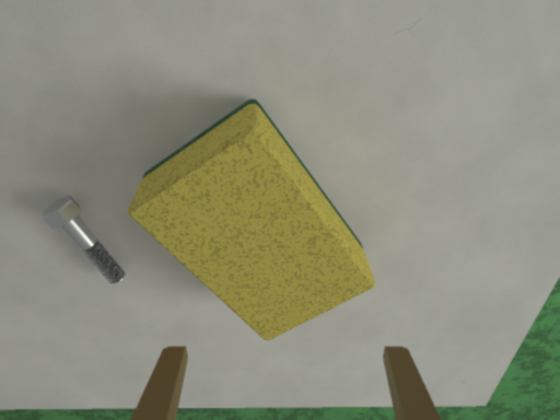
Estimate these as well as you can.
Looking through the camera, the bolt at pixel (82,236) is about 21.2cm away.
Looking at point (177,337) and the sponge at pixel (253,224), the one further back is point (177,337).
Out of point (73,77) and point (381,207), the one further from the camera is point (381,207).
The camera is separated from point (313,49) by 18.1cm.
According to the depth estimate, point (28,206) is 21.4cm from the camera.
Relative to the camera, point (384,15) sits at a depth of 17.5cm.
